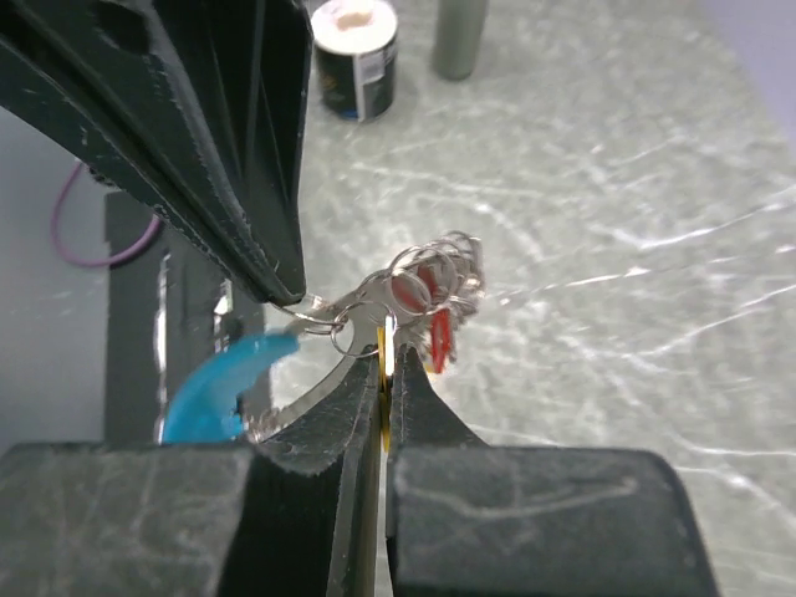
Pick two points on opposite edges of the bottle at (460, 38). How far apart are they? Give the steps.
Actual size ≈ 5.6 cm
Edge pixels: (435, 36), (479, 41)
Apparent size = sqrt((479 - 435)^2 + (41 - 36)^2) = 44 px
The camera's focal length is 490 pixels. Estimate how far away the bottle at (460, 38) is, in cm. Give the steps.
Distance from the camera = focal length * actual size / apparent size = 490 * 5.6 / 44 = 62.4 cm
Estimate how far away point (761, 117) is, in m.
0.67
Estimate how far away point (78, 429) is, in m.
0.45
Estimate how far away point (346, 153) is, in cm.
60.4
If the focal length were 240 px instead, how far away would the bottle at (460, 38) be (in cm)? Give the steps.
Distance from the camera = focal length * actual size / apparent size = 240 * 5.6 / 44 = 30.5 cm
